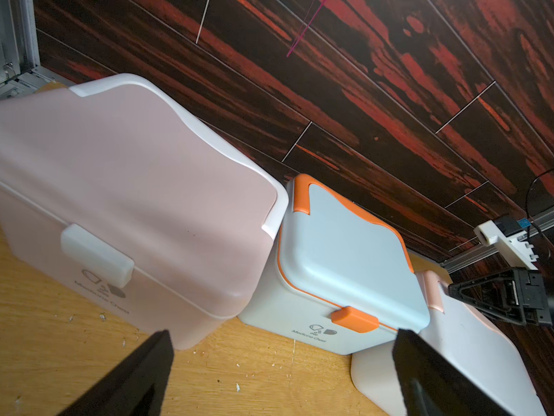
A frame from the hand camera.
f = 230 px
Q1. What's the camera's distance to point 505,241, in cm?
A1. 33.5

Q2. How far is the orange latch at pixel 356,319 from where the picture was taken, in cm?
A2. 24.9

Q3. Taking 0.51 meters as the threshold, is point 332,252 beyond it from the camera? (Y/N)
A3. N

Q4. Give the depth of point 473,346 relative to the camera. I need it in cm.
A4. 30.8

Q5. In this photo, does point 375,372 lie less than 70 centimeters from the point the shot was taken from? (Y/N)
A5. Y

